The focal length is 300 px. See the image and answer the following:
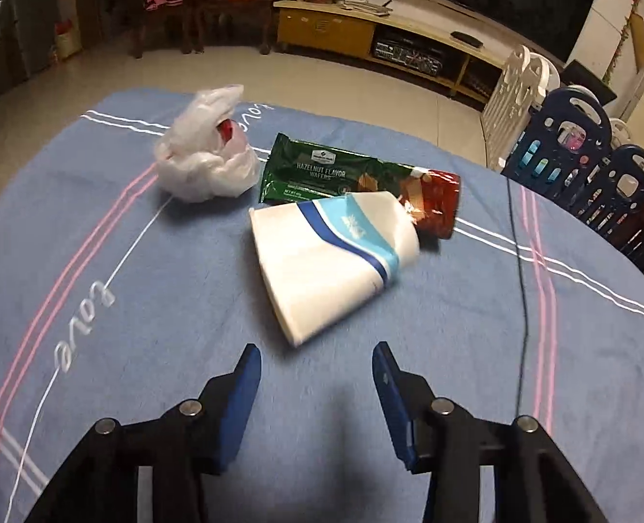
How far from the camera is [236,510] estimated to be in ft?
0.330

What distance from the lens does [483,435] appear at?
0.067 metres

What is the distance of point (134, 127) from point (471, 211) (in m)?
0.351

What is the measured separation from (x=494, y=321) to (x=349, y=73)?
1811 mm

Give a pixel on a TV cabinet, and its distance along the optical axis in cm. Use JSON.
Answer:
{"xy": [370, 34], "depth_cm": 139.9}

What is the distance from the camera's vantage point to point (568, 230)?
0.804 ft

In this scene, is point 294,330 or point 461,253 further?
point 461,253

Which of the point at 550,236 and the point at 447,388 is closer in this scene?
the point at 447,388

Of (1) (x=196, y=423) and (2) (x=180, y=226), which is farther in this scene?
(2) (x=180, y=226)

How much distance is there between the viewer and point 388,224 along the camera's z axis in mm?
164

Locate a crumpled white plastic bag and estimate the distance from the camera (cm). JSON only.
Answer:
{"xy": [205, 164], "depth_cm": 16.5}

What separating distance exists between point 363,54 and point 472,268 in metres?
1.858

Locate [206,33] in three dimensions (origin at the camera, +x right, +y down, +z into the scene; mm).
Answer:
(-857, -1732, 1631)

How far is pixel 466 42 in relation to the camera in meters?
1.375

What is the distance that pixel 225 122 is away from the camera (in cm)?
17.4

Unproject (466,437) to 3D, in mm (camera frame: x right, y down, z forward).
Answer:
(39, 46, 62)

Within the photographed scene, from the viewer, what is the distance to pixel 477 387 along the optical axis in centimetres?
15.0

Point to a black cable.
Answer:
(525, 312)

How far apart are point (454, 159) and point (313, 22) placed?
5.912 ft

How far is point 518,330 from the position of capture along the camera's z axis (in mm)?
175
